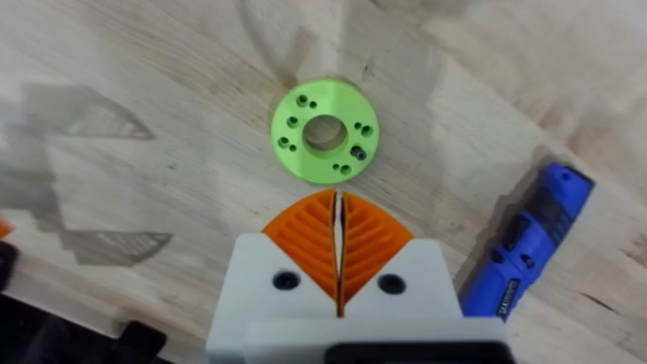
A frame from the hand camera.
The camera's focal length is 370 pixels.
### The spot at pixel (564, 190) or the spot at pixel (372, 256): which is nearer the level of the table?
spot at pixel (564, 190)

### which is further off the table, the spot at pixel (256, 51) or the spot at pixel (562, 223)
spot at pixel (562, 223)

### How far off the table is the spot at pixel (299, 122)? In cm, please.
2.1

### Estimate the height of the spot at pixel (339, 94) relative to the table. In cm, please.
2.0

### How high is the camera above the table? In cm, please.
31.3

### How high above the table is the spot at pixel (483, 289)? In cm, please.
3.5

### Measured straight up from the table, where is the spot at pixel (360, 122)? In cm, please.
2.1

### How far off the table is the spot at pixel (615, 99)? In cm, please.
0.0

